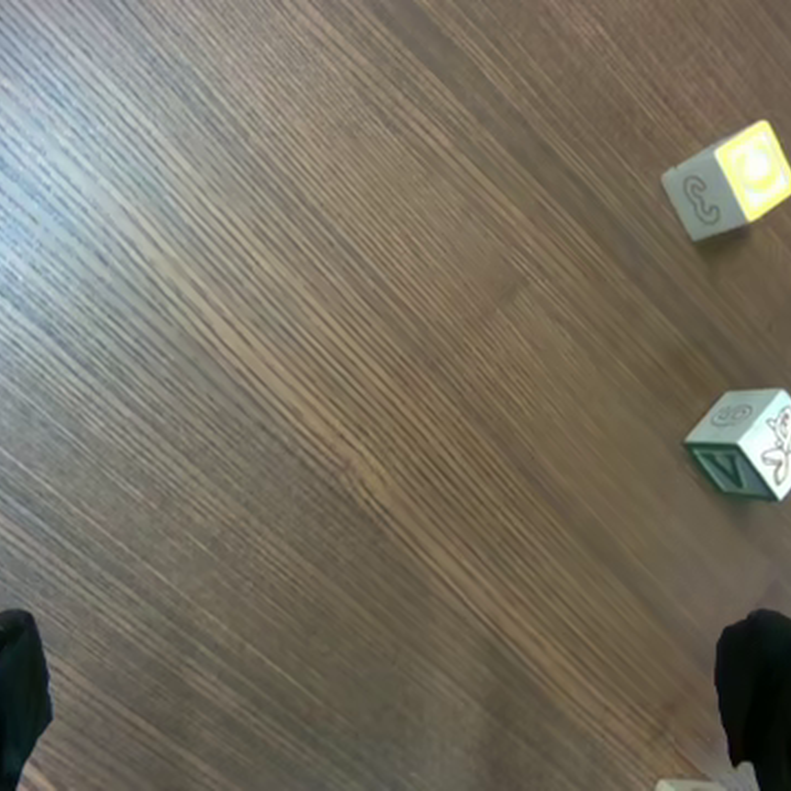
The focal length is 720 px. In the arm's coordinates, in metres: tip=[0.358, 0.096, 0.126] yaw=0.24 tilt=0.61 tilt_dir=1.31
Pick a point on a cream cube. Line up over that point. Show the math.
Cream cube: at (752, 442)
Going straight down, the gripper lands at: (251, 531)
Gap right in the picture ~ 0.174 m
Gap up in the picture ~ 0.030 m
Picture right, in the arm's axes = (cos(yaw), sin(yaw)) = (cos(0.24), sin(0.24)) = (0.971, 0.238)
Picture up, in the arm's axes = (-sin(yaw), cos(yaw)) = (-0.238, 0.971)
Move = gap right * picture right + gap up * picture up = 0.174 * (0.971, 0.238) + 0.030 * (-0.238, 0.971) = (0.162, 0.071) m
Goal = tip + move = (0.358, 0.096) + (0.162, 0.071) = (0.520, 0.167) m
Length of the move = sqrt(0.162**2 + 0.071**2) = 0.177 m
Already lined up (within 0.02 m)? 0.177 >= 0.02, so no
